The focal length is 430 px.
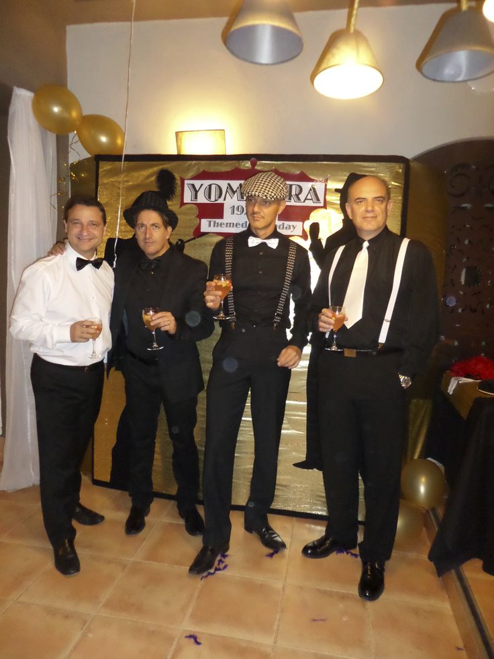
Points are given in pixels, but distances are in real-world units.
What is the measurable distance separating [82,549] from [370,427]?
1782 mm

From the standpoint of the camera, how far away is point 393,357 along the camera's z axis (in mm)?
2139

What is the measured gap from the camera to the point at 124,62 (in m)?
3.45

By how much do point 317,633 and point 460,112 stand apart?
3.40 meters

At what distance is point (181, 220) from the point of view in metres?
3.03

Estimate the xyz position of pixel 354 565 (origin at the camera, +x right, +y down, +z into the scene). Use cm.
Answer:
(61, 133, 243)

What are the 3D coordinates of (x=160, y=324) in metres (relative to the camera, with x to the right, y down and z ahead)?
(-0.45, -0.02, 2.21)

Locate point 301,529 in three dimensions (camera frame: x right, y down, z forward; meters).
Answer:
(0.35, 1.29, 2.79)

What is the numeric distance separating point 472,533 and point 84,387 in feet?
6.73

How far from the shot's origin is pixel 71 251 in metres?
2.27

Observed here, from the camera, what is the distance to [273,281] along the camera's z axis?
7.63 ft

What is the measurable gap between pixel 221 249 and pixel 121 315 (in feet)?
2.23

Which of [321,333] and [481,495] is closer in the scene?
[481,495]

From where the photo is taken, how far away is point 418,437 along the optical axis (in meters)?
2.99

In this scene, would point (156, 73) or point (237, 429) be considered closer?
point (237, 429)

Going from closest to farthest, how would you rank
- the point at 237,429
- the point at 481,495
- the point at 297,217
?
the point at 481,495
the point at 237,429
the point at 297,217

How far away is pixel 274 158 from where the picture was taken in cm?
288

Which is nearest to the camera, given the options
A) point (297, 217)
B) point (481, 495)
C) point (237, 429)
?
point (481, 495)

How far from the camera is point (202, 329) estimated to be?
8.00 ft

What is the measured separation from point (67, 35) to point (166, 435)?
129 inches

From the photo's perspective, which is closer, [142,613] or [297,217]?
[142,613]

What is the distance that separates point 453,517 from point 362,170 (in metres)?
2.09

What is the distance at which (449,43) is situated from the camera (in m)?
1.96
